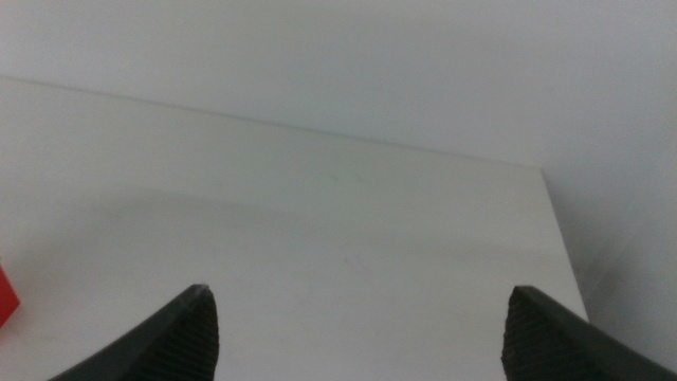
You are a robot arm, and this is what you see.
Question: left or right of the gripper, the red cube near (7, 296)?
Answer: Going by the photo, left.

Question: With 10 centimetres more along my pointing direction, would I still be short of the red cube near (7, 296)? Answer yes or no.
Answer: Yes

